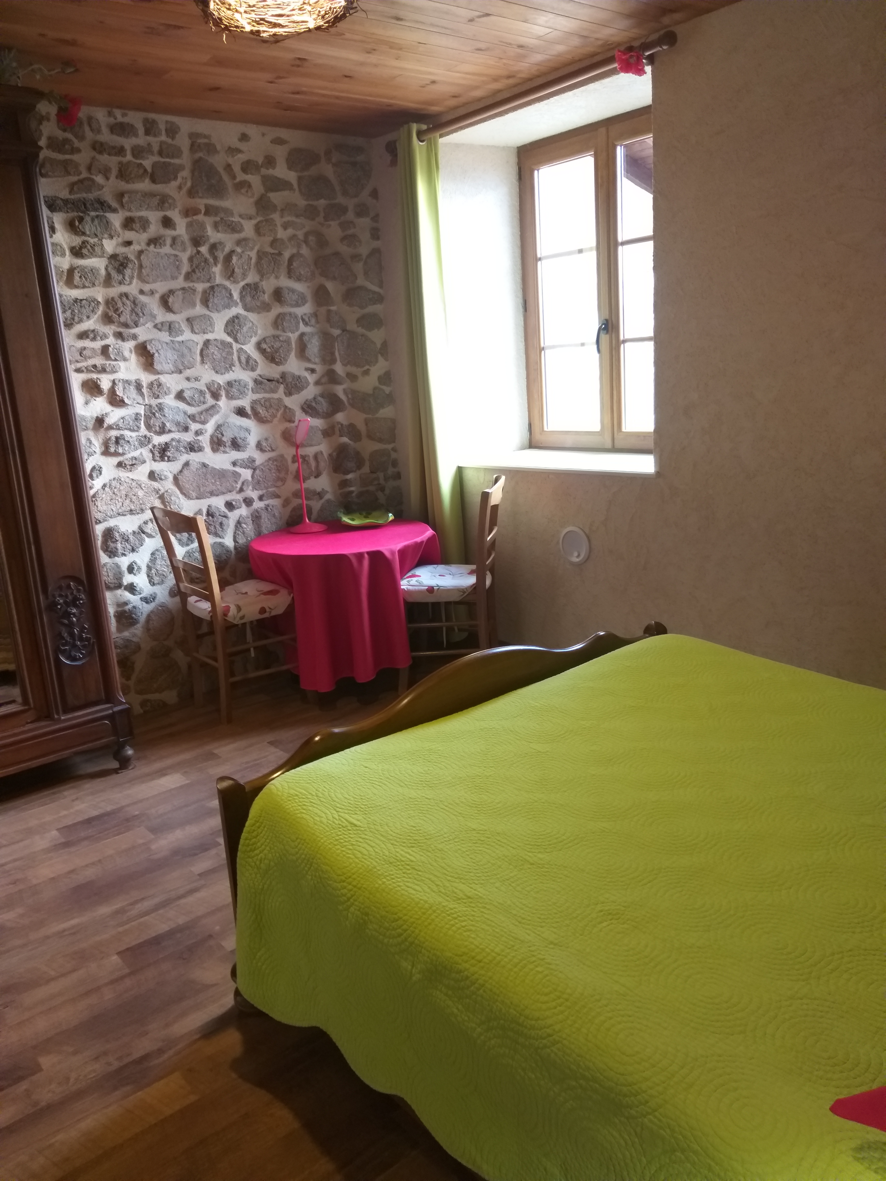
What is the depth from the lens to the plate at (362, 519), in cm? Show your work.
Opposite edges: (339, 519), (393, 517)
True size parallel to the image plane ≈ 25.4 cm
Apparent size = sqrt((393 - 339)^2 + (519 - 517)^2) = 54 px
Focal length ≈ 890 px
Depth = focal length * true size / apparent size = 890 * 25.4 / 54 = 418.6 cm
